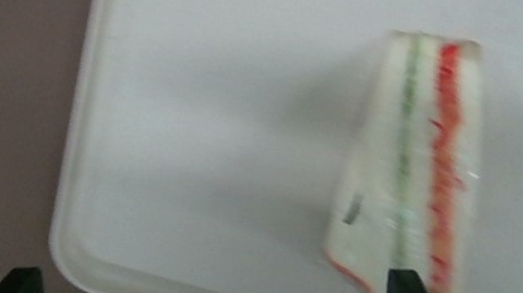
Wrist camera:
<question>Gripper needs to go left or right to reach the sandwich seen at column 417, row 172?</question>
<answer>right</answer>
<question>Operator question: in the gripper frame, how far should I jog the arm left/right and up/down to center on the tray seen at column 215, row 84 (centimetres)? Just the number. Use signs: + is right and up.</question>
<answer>[-1.5, 2.7]</answer>
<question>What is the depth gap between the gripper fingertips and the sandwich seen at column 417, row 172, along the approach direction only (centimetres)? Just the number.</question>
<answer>11.8</answer>
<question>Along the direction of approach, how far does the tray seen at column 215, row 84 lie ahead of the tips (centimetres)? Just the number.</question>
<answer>18.2</answer>
